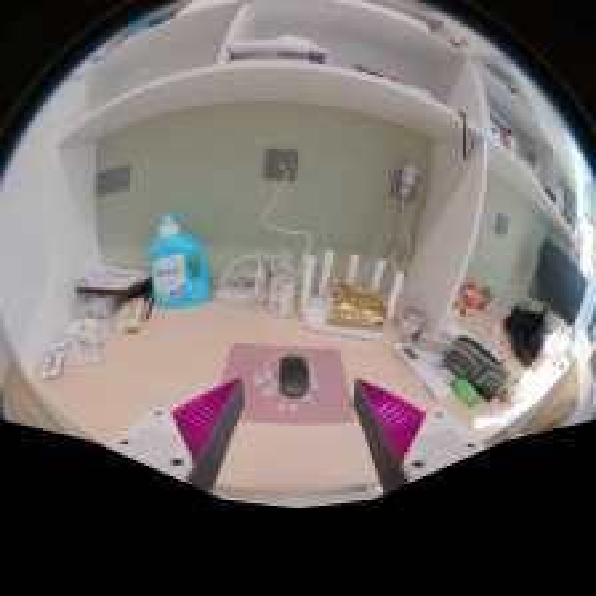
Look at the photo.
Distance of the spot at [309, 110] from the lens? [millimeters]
It's 490 millimeters away.
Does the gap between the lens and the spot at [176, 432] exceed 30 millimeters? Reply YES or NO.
YES
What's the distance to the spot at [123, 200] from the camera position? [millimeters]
Roughly 573 millimeters from the viewpoint.
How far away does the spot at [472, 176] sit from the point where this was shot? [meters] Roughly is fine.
The depth is 0.39 meters.
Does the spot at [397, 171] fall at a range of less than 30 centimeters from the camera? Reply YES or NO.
NO
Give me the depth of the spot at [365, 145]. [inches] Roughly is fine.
The camera is 21 inches from the spot at [365, 145].
